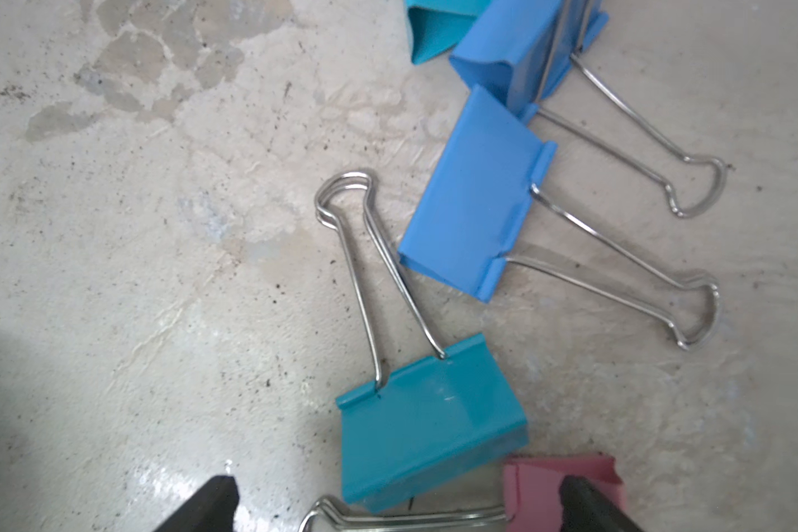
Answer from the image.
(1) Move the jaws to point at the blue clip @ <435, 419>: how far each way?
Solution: Right 1.0 centimetres; up 1.1 centimetres
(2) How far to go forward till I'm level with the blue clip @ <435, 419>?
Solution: About 1.6 centimetres
